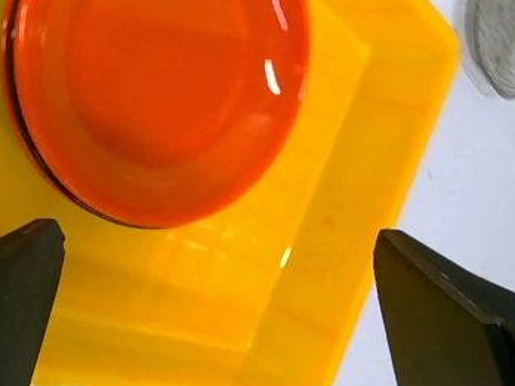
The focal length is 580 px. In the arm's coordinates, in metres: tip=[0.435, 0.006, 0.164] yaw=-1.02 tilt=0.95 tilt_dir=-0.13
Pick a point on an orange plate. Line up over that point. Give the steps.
Orange plate: pixel (157, 40)
Going straight down, the gripper lands at: (41, 171)
Gap right in the image ~ 0.059 m
Gap up in the image ~ 0.052 m
Image right, in the arm's axes = (cos(yaw), sin(yaw)) = (cos(-1.02), sin(-1.02)) = (0.523, -0.852)
Image up, in the arm's axes = (-sin(yaw), cos(yaw)) = (0.852, 0.523)
Move = gap right * image right + gap up * image up = 0.059 * (0.523, -0.852) + 0.052 * (0.852, 0.523) = (0.075, -0.023) m
New position = tip + move = (0.435, 0.006) + (0.075, -0.023) = (0.510, -0.017) m
Length of the move = sqrt(0.075**2 + (-0.023)**2) = 0.078 m
Lined up already (within 0.02 m)? 0.078 >= 0.02, so no
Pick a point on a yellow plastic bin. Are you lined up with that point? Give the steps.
Yellow plastic bin: pixel (358, 107)
Going straight down, the gripper lands at: (41, 171)
Gap right in the image ~ 0.225 m
Gap up in the image ~ 0.012 m
Image right, in the arm's axes = (cos(yaw), sin(yaw)) = (cos(-1.02), sin(-1.02)) = (0.523, -0.852)
Image up, in the arm's axes = (-sin(yaw), cos(yaw)) = (0.852, 0.523)
Move = gap right * image right + gap up * image up = 0.225 * (0.523, -0.852) + 0.012 * (0.852, 0.523) = (0.128, -0.185) m
New position = tip + move = (0.435, 0.006) + (0.128, -0.185) = (0.563, -0.179) m
Length of the move = sqrt(0.128**2 + (-0.185)**2) = 0.225 m
Lined up (within 0.02 m)? 0.225 >= 0.02, so no
